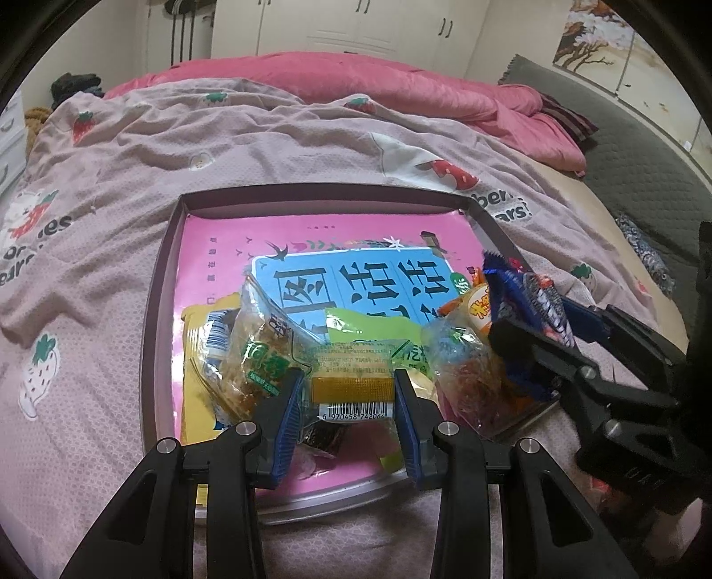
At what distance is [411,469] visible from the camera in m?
0.072

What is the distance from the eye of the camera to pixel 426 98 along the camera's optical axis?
1.812ft

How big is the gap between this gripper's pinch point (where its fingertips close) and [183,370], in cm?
9.4

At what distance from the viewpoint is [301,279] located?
0.194 metres

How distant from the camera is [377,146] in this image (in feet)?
1.021

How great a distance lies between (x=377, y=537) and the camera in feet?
0.344

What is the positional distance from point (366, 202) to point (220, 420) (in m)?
0.220

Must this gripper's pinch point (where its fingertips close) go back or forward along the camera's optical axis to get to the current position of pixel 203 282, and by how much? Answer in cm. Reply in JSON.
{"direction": "forward", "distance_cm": 4.1}

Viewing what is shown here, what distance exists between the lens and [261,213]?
0.723 feet

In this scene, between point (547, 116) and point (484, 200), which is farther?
point (547, 116)

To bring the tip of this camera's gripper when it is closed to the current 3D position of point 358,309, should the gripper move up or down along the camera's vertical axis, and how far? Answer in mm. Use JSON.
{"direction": "up", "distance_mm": 32}

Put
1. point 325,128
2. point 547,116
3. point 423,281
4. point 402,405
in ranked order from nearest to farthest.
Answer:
point 402,405 → point 423,281 → point 325,128 → point 547,116

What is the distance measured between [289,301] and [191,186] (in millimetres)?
172

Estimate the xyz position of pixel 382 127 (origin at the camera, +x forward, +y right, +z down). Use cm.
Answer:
(36.4, 5.1, -27.9)

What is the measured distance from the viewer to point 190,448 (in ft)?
0.220

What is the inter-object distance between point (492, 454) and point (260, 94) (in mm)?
541

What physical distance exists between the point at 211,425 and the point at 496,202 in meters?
0.381

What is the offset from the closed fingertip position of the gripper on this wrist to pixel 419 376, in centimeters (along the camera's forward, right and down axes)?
(0.6, 3.6, 0.2)

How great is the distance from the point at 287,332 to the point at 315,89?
558mm

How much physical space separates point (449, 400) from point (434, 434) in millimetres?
79

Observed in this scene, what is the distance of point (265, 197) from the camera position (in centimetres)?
21.5

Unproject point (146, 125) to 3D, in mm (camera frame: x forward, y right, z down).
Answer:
(262, -311, -273)

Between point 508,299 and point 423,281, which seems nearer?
point 508,299

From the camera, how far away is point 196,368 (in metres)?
0.115

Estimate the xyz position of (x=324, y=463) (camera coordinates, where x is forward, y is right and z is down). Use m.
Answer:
(0.124, -0.013, 0.081)

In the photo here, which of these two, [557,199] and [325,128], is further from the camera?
[557,199]

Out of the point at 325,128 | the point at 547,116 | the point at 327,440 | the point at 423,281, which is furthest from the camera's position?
the point at 547,116
